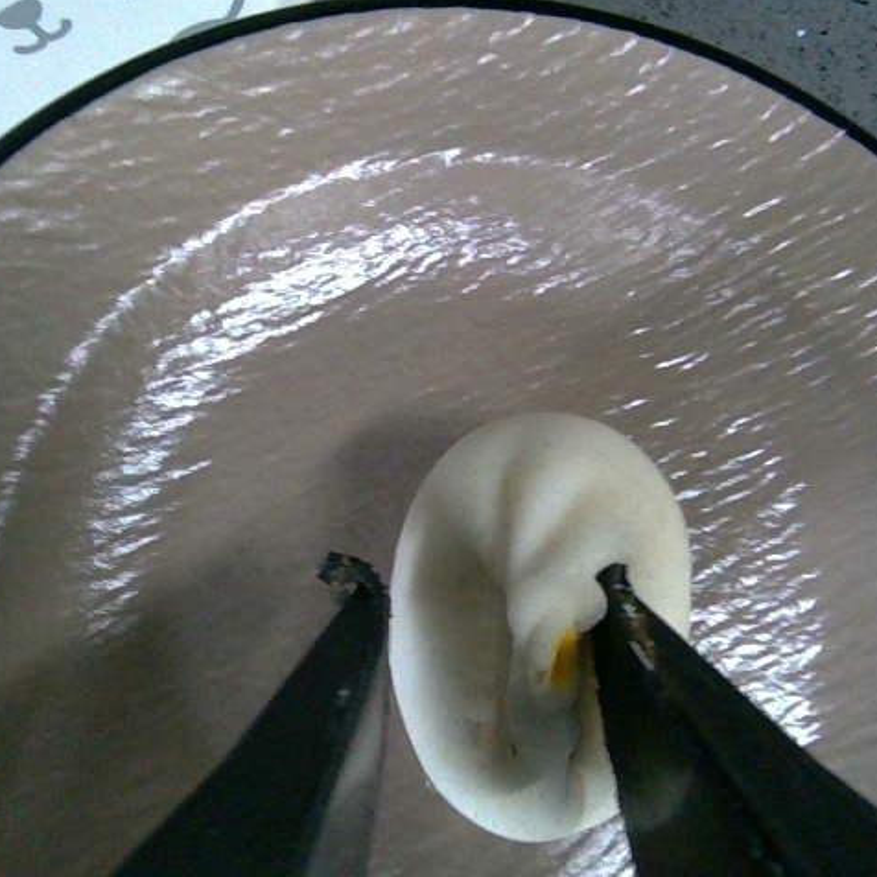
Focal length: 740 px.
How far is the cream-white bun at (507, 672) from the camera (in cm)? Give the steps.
Actual size ≈ 5.4 cm
Edge pixels: (455, 805), (604, 427)
Apparent size = sqrt((604 - 455)^2 + (805 - 427)^2) = 406 px
Distance = focal length * actual size / apparent size = 740 * 5.4 / 406 = 9.8 cm
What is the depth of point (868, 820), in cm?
6.0
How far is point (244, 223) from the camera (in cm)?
13.1
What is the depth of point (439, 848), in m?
0.112
